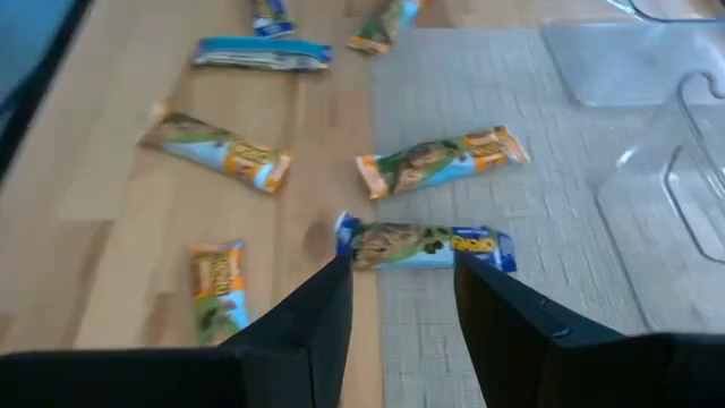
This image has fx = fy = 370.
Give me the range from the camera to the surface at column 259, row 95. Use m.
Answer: 0.347
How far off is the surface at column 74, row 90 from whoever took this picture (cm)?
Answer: 34.1
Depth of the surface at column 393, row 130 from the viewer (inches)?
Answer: 13.1
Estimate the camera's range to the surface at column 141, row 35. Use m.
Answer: 0.379
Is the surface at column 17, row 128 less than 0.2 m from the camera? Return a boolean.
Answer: false
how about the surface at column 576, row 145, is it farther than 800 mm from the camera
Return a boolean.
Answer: false
